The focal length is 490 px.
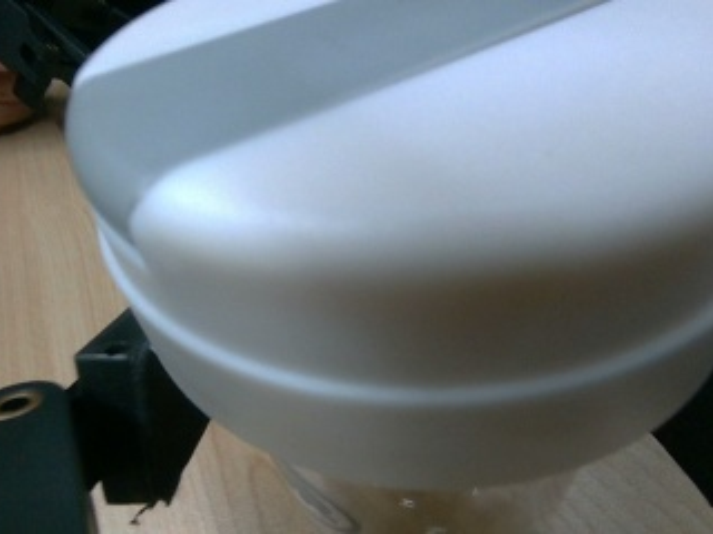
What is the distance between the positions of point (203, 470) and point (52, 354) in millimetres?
80

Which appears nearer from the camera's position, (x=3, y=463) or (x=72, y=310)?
(x=3, y=463)

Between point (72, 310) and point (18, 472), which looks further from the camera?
point (72, 310)

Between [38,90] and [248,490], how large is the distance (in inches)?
9.24

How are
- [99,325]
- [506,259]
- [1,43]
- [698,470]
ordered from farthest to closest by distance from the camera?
1. [1,43]
2. [99,325]
3. [698,470]
4. [506,259]

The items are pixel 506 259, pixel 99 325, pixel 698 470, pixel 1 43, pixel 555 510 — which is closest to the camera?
pixel 506 259

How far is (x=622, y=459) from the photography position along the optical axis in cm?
12.9

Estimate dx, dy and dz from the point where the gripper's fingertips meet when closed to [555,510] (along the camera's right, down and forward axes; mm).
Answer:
(40, 56, 10)

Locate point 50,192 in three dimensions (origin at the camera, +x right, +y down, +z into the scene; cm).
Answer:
(-16.0, -3.9, 25.4)

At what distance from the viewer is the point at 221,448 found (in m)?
0.14

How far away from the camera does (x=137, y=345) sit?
0.07m

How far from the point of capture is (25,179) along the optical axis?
0.27 m

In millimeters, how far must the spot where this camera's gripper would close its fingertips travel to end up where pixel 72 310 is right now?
146

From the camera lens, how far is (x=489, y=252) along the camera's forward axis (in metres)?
0.04

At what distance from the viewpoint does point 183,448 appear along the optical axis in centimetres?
7.8

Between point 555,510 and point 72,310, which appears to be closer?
point 555,510

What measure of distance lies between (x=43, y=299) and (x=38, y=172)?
0.11 meters

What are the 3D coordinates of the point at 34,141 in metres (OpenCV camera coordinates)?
(-0.195, -0.077, 0.296)

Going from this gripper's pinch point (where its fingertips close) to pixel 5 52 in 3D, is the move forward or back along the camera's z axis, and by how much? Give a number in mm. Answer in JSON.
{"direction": "forward", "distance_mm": 133}

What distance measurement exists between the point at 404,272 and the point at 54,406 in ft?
0.17

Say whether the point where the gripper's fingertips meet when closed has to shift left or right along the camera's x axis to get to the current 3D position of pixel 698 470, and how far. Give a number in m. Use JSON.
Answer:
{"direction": "right", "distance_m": 0.041}

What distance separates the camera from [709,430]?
0.229ft

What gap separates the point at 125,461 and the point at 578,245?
0.223 ft

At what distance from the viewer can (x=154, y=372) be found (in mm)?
70

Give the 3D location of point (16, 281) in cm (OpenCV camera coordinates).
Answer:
(-14.4, 0.6, 20.7)

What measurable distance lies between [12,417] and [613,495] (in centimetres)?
13.2

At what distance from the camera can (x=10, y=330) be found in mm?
187
